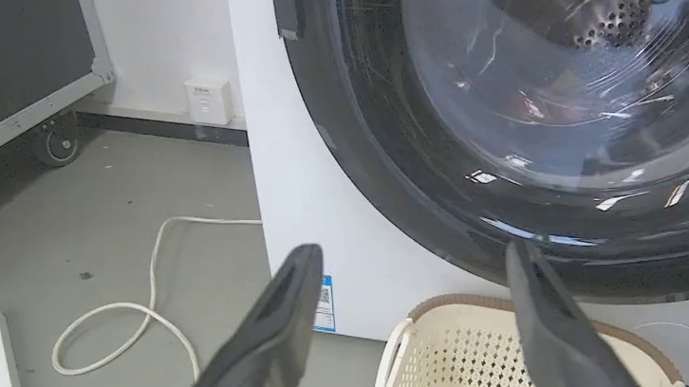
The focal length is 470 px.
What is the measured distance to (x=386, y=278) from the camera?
1.871 feet

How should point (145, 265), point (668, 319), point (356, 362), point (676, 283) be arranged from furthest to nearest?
point (145, 265) > point (356, 362) > point (668, 319) > point (676, 283)

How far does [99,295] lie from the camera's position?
806mm

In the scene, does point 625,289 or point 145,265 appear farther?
point 145,265

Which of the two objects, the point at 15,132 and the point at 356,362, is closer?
the point at 356,362

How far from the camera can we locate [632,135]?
0.403 m

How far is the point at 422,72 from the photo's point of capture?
43.5 centimetres

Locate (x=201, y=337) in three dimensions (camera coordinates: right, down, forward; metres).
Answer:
(-0.209, 0.214, 0.712)

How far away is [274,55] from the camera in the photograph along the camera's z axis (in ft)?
1.483

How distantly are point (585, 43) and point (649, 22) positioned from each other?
54 millimetres

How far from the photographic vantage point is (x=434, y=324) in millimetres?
540

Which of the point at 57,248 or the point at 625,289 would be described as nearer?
the point at 625,289

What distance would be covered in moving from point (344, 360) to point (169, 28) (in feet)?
2.813

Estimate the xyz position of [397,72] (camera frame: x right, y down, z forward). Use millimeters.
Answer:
(48, -108, 425)

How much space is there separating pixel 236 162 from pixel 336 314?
622 millimetres

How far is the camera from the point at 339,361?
2.137 feet

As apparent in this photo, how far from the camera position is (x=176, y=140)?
127.2 centimetres

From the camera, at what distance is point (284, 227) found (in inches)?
22.48

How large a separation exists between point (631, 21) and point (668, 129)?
0.103 m

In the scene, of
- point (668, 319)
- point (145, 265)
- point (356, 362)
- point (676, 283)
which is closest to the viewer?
point (676, 283)

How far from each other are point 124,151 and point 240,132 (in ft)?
0.942

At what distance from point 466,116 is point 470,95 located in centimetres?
2.0

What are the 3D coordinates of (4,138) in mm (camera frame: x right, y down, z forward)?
(-630, -101, 966)
